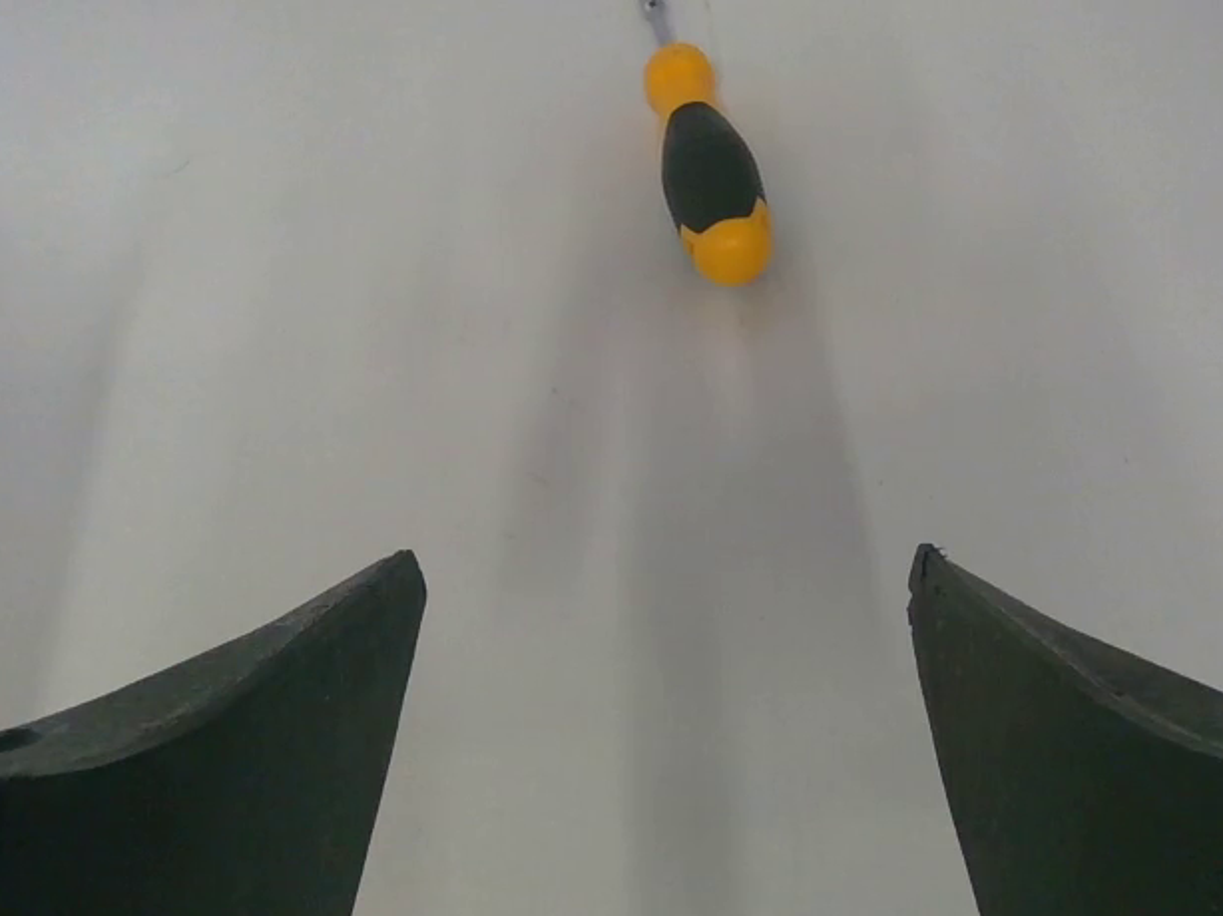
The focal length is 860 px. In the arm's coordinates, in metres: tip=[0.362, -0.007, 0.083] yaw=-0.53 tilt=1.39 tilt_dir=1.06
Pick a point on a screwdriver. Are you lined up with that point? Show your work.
Screwdriver: at (712, 174)
Going straight down, the gripper lands at: (702, 696)
Error right in the image: about 0.008 m
Error up in the image: about 0.154 m
Image right, in the arm's axes = (cos(yaw), sin(yaw)) = (cos(-0.53), sin(-0.53)) = (0.863, -0.506)
Image up, in the arm's axes = (-sin(yaw), cos(yaw)) = (0.506, 0.863)
Move = error right * image right + error up * image up = 0.008 * (0.863, -0.506) + 0.154 * (0.506, 0.863) = (0.085, 0.129) m
Target = tip + move = (0.362, -0.007) + (0.085, 0.129) = (0.447, 0.122) m
Distance to move = sqrt(0.085^2 + 0.129^2) = 0.154 m
Lined up (within 0.02 m)? 0.154 >= 0.02, so no
